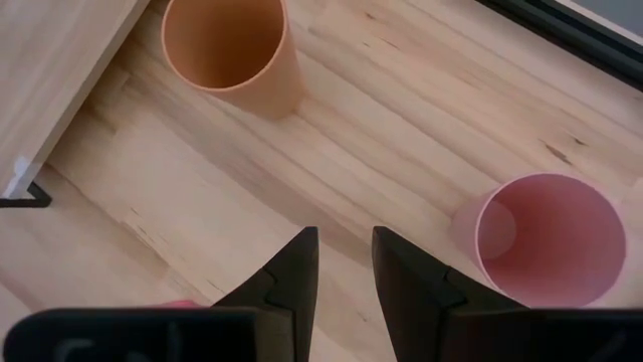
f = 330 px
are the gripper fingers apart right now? yes, they're apart
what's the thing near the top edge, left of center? It's a peach-orange cup.
Not the pixel distance, the real one: how far is pixel [536, 129] from the pink cup located at [548, 241]? Measure in cm. approx. 10.9 cm
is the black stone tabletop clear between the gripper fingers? it's light wood, not black stone, but yes
